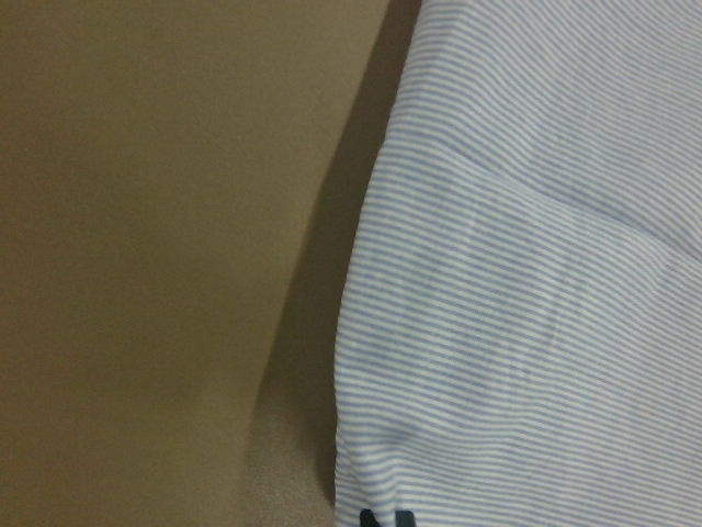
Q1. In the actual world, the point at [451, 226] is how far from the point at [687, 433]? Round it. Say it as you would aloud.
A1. fifteen centimetres

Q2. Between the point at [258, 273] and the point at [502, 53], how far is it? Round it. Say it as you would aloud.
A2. eleven centimetres

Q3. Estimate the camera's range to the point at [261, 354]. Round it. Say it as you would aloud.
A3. sixteen centimetres

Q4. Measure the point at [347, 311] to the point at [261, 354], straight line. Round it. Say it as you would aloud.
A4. three centimetres

